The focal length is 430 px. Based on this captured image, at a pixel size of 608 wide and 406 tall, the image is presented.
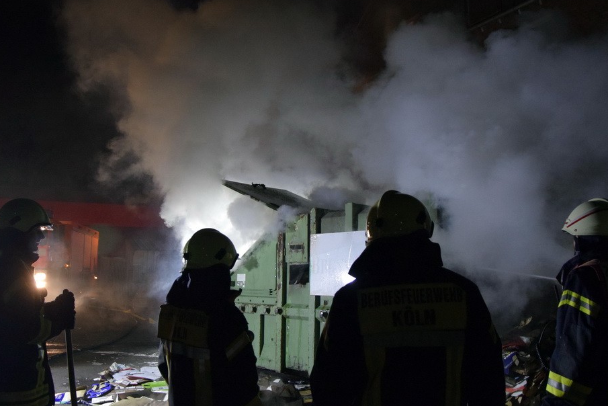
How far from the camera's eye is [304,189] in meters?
7.91

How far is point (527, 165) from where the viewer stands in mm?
5079

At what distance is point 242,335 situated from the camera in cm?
219

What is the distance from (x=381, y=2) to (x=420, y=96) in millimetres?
5912

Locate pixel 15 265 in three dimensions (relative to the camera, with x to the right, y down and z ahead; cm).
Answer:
(-182, 39, 269)

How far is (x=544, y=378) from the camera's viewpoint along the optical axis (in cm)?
379

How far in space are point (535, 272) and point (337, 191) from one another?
2.74m

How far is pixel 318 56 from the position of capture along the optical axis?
9.71 meters

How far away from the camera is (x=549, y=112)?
5359 mm

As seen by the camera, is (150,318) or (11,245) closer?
(11,245)

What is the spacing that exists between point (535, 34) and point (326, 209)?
12.9 feet

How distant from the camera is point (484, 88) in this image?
226 inches

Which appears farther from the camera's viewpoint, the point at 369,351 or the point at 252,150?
the point at 252,150

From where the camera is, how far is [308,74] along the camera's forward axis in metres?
9.52

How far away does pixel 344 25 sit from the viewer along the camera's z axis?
10.9 meters

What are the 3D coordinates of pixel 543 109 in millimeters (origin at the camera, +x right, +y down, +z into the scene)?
(3012, -1176, 5371)

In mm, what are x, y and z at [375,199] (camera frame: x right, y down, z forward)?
(1066, -44, 6385)

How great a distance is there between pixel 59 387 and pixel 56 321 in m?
3.55

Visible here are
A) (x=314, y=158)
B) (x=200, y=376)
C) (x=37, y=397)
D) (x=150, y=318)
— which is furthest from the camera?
(x=150, y=318)

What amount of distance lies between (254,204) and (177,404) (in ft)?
16.6

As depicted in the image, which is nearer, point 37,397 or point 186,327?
point 186,327

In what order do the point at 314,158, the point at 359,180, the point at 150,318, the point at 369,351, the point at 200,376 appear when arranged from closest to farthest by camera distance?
the point at 369,351
the point at 200,376
the point at 359,180
the point at 314,158
the point at 150,318

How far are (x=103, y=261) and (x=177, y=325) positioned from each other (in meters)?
19.5
